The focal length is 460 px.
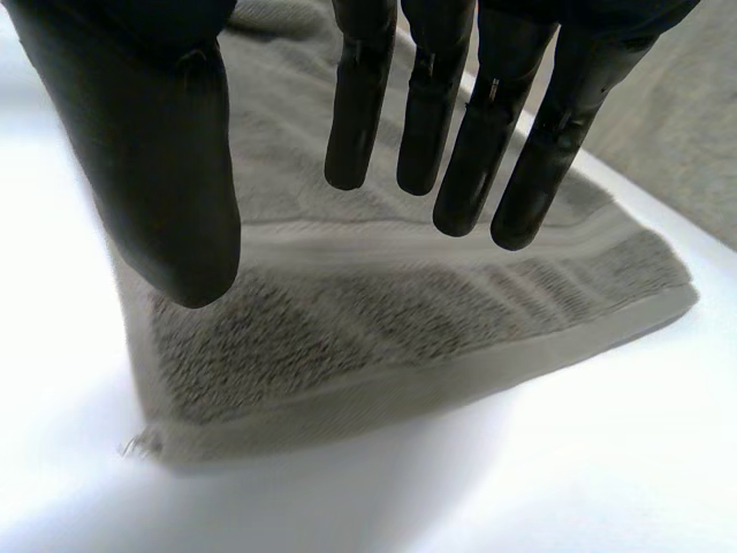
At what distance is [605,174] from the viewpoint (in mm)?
662

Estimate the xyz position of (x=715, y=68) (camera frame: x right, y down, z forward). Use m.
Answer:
(0.456, -0.265, 0.584)

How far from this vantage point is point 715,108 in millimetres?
590

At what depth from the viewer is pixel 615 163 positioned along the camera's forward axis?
68.5cm

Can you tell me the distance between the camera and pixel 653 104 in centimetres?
63.9

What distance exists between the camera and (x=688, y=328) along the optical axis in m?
0.42

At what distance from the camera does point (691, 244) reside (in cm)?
57.1

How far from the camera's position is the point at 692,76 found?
1.975 ft

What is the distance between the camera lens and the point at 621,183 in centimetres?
65.3

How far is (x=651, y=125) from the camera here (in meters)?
0.65
